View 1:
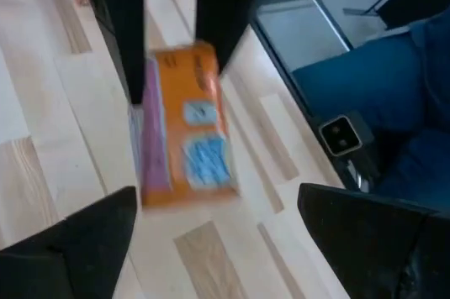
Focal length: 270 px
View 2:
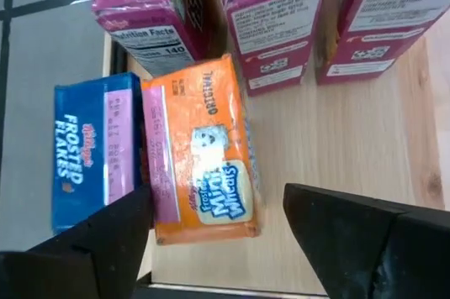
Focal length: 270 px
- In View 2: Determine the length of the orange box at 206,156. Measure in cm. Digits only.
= 6.6
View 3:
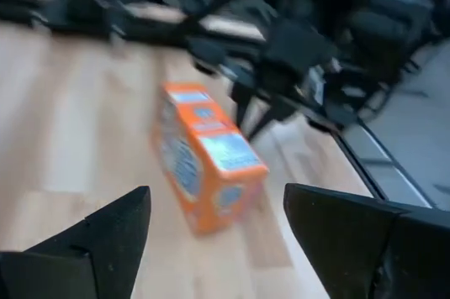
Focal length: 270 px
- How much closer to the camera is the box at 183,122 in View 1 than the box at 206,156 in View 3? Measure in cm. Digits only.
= 9.3
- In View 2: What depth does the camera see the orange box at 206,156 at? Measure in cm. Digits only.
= 9.7
